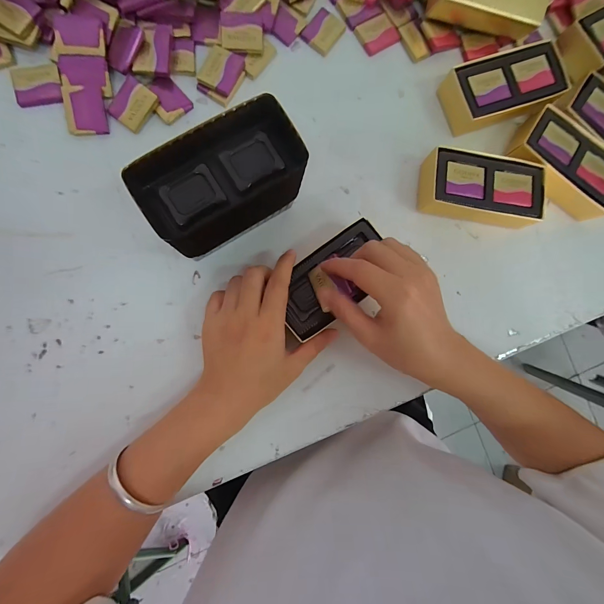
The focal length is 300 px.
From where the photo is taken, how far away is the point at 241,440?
0.911 ft

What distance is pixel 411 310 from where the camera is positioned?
0.201 m

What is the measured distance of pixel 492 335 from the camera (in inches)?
12.40

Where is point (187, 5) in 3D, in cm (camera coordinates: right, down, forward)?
(-10.7, -27.8, 28.3)

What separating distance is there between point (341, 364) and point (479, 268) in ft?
0.592

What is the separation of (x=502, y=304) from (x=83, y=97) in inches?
17.68

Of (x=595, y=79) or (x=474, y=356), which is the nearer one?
(x=474, y=356)

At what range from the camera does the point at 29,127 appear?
26.8cm

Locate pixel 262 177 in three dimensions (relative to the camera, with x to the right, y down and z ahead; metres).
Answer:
(-0.029, -0.091, 0.222)

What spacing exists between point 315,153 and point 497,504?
1.084ft

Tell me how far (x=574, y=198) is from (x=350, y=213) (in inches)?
9.18

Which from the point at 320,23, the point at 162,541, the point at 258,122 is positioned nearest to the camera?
the point at 258,122

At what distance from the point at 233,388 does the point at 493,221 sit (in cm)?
30.2

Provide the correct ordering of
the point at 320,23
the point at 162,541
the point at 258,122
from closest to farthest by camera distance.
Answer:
the point at 258,122 < the point at 320,23 < the point at 162,541

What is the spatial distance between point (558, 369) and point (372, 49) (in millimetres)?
1360

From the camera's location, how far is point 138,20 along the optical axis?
278 millimetres

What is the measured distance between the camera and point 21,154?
0.873ft

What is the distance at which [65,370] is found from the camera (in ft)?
0.858

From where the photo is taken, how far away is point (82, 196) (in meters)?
0.274

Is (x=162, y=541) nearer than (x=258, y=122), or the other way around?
(x=258, y=122)

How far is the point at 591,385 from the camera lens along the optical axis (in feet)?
3.578

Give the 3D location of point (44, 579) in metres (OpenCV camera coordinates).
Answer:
(-0.171, 0.185, 0.201)
